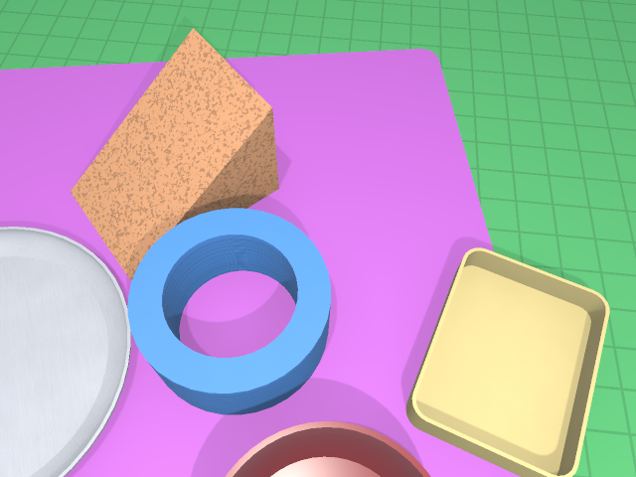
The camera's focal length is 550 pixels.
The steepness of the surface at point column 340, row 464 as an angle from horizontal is 1°.
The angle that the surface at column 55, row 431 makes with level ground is 0°.
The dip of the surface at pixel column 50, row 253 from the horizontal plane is 20°.
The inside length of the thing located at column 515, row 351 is 0.11 metres.
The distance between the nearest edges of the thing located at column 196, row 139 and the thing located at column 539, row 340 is 0.14 metres.
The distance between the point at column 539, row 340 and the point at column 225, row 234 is 0.21 metres.
